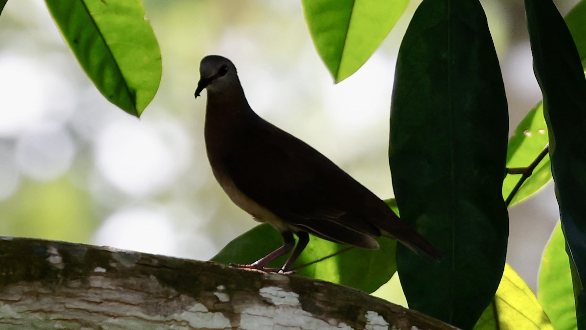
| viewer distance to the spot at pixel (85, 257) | 28.2 inches. |
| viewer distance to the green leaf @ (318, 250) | 37.1 inches. |
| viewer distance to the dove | 36.3 inches. |
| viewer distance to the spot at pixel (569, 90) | 31.0 inches. |
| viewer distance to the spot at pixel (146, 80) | 37.3 inches. |
